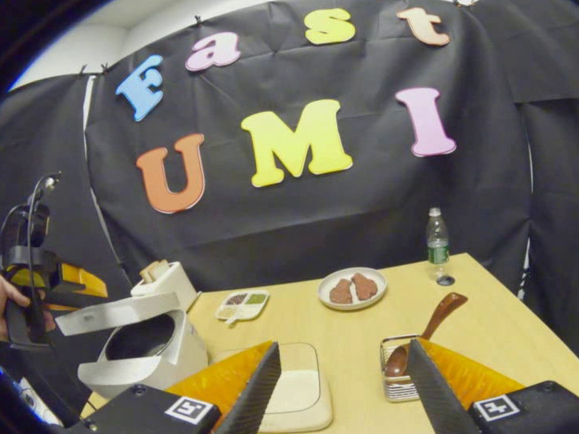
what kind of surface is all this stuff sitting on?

It's sitting on a light wood-coloured tabletop with a black cloth backdrop behind it.

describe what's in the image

Two gripper fingers reach over a light wood table holding a white cooker, a plate of brown meat-like pieces, a small divided dish, a wire basket with a wooden spoon and a clear bottle, while a hand on the left holds another gripper-like device.

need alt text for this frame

Gripper view of a table with food, kitchen items and a water bottle, in front of a black backdrop with colourful letters spelling "Fast UMI".

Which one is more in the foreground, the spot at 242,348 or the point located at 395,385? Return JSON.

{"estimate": "point located at 395,385"}

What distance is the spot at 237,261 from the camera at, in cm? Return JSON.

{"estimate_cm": 95.5}

